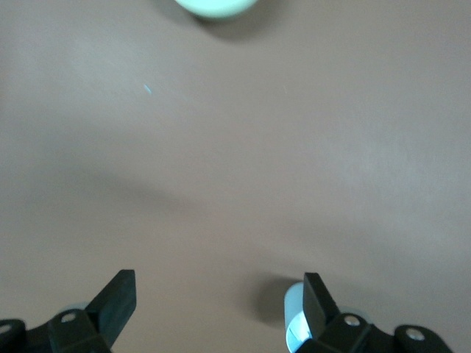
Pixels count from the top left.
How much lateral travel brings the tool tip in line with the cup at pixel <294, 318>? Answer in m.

Right by 0.074 metres.

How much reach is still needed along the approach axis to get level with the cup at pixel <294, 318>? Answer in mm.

Approx. 144 millimetres.

